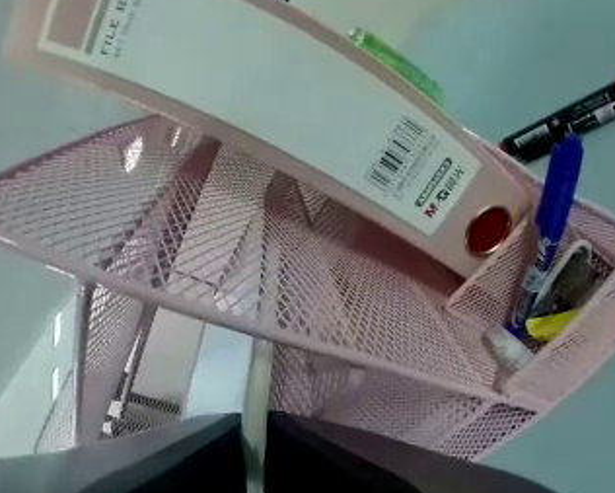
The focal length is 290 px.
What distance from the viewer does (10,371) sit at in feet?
5.52

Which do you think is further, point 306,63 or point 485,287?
point 485,287

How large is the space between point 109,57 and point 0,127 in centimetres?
386.1

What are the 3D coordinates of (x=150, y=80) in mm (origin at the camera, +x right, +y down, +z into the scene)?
(-55, -62, 91)

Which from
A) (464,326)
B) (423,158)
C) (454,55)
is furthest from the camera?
(454,55)

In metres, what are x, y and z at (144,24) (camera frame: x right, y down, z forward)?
(-0.054, -0.081, 0.082)

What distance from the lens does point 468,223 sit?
0.466 ft

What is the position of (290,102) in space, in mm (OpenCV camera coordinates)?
(-5, -54, 105)

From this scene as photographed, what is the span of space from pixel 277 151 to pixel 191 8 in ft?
0.20

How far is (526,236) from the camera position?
13.9cm

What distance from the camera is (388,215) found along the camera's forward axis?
13.3 cm

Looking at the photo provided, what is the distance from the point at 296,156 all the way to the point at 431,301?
10.6 centimetres

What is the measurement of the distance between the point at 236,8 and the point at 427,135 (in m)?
0.09

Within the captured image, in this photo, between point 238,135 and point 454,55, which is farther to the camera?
point 454,55

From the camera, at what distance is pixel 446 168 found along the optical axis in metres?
0.13

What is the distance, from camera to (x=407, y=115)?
4.54 inches

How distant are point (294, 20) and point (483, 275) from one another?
0.491 feet

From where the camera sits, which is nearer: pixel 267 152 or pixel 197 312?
pixel 197 312

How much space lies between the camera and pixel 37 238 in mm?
67

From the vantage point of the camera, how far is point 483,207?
0.14 metres

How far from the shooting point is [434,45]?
43.9 cm

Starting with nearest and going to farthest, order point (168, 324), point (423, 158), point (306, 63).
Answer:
point (306, 63)
point (423, 158)
point (168, 324)

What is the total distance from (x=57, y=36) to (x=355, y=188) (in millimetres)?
134
